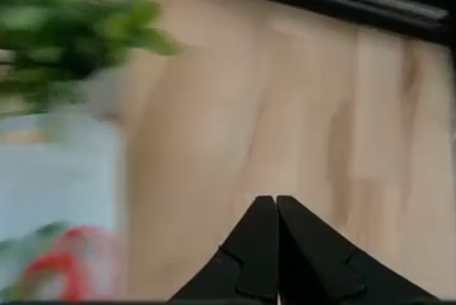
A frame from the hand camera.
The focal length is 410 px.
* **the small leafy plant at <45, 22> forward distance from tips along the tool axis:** 120 mm.
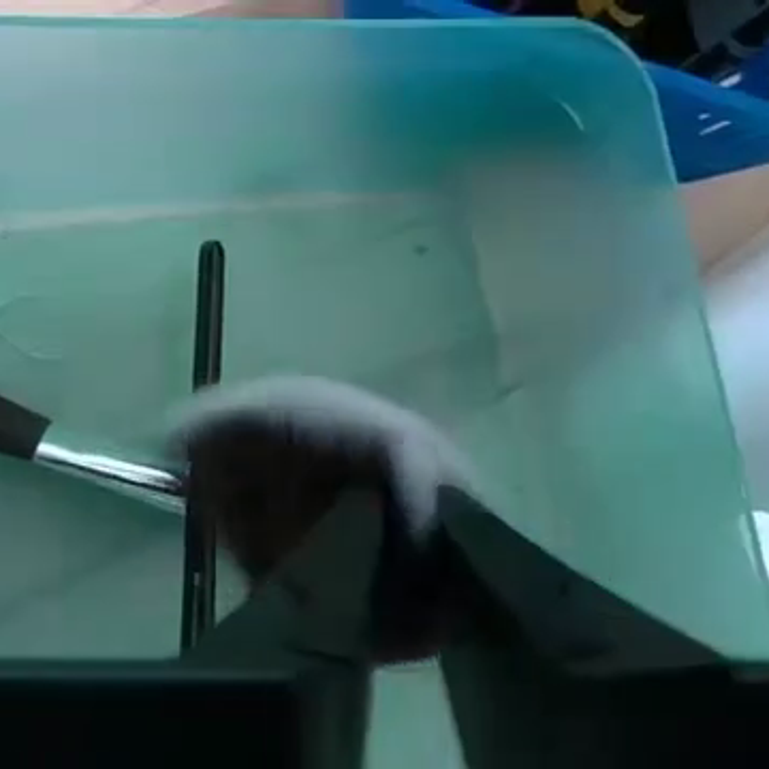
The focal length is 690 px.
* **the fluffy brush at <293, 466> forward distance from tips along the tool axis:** 18 mm.
